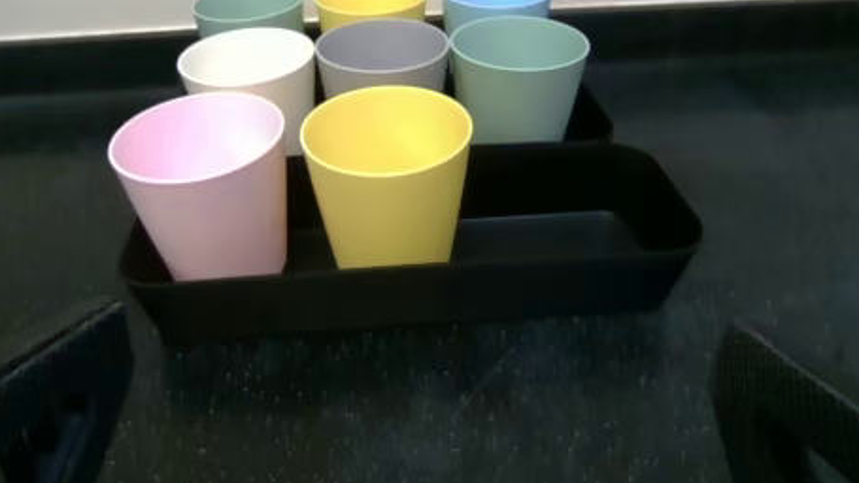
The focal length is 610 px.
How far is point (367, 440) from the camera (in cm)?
24.1
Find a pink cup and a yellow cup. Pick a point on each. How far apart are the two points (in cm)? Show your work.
Pink cup: at (199, 148), depth ≈ 30.2 cm
Yellow cup: at (387, 134), depth ≈ 30.4 cm
Gap in the image plane ≈ 9.3 cm
Depth gap = 30.4 − 30.2 = 0.2 cm
Distance = √(gap in the image plane² + depth gap²) = √(9.3² + 0.2²) = 9.3 cm
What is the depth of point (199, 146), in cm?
30.2
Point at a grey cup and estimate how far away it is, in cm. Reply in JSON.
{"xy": [378, 51], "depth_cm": 37.8}
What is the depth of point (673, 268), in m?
0.272
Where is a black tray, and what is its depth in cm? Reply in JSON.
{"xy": [580, 223], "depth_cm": 34.2}
